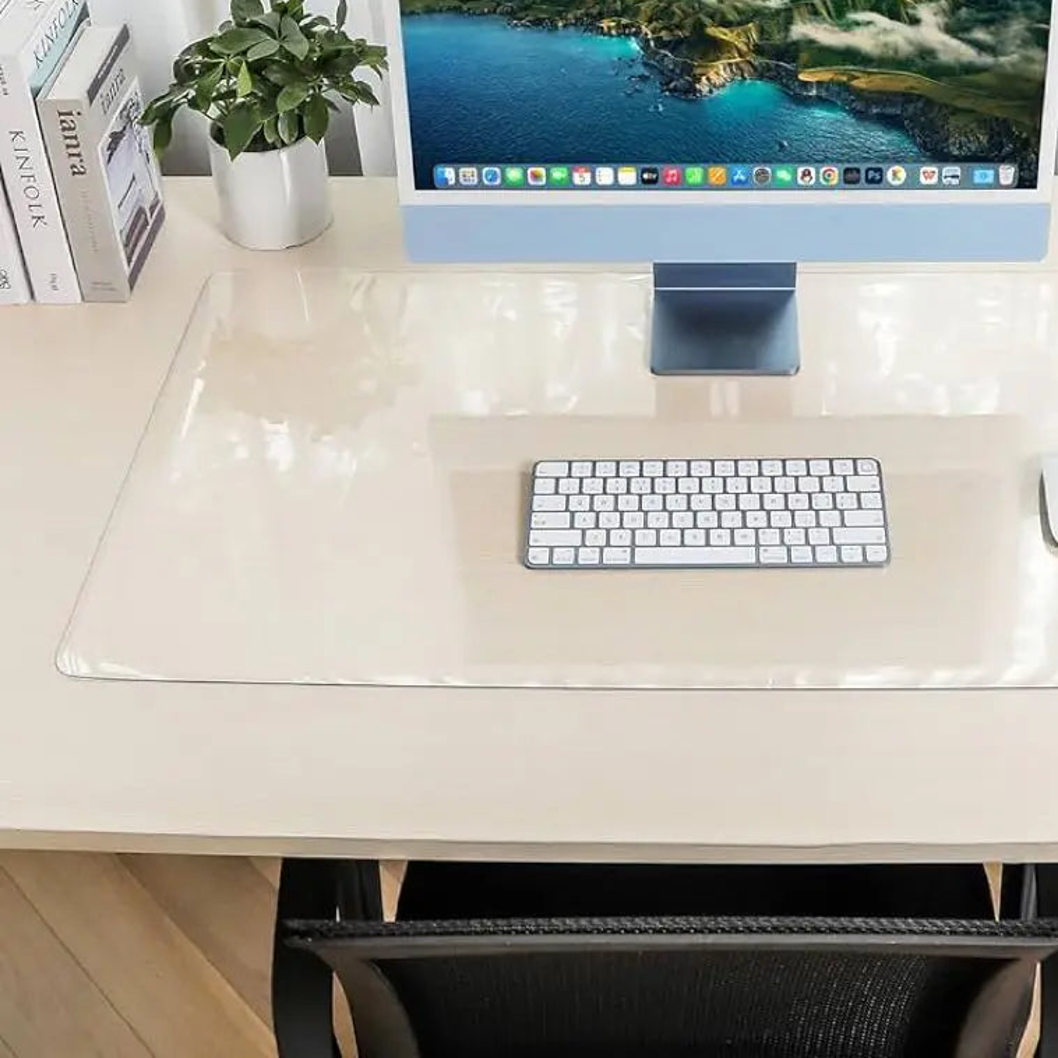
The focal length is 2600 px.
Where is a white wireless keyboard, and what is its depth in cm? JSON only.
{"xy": [708, 514], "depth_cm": 206.4}
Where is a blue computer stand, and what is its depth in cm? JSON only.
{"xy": [723, 320], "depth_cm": 225.7}
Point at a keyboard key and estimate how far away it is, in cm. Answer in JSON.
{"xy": [697, 557], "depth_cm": 203.0}
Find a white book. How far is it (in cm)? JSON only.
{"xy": [102, 164], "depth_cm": 223.5}
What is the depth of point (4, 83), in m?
2.187
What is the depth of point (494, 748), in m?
1.897
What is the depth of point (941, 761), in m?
1.886
